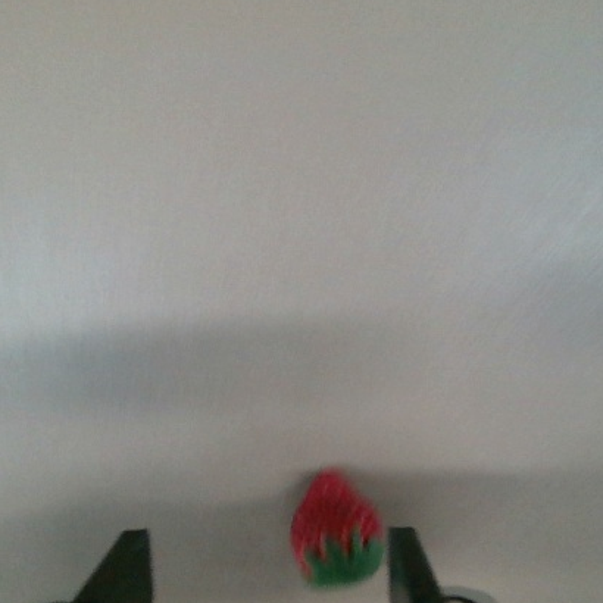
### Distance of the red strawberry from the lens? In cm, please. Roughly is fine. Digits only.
18

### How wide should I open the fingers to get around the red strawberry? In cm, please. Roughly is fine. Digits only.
3

